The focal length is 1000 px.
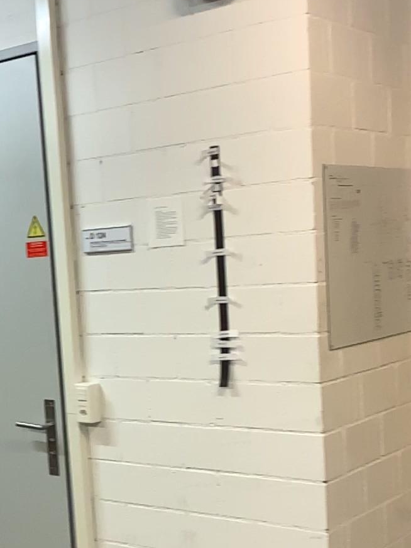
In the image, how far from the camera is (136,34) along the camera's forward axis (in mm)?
3255

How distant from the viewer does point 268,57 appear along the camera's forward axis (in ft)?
9.81

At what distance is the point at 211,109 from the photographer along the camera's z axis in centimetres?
310

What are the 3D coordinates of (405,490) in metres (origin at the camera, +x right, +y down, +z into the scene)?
(0.67, 0.73, 3.35)

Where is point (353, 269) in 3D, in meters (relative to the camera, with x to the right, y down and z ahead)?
(0.46, -0.01, 3.17)

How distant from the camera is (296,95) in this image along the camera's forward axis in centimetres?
292

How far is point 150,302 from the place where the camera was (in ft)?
10.8

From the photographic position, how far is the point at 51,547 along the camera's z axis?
3586 millimetres

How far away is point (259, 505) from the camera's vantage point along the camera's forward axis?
121 inches

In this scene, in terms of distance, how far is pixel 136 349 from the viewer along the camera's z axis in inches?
131

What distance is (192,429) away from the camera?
321 centimetres

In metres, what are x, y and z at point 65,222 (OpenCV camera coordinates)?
(-0.48, -0.18, 3.47)
